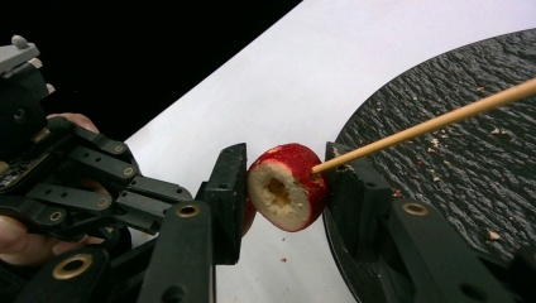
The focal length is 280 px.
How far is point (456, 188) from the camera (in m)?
0.147
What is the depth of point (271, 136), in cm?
27.3
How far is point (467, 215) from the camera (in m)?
0.137
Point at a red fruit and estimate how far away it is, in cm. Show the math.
Pixel: (287, 192)
Opposite edges: (260, 156), (319, 215)
Apparent span = sqrt((319 - 260)**2 + (215 - 156)**2) = 83 px
Physical span ~ 2.8 cm
Distance = focal length * physical span / apparent span = 280 * 2.8 / 83 = 9.4 cm
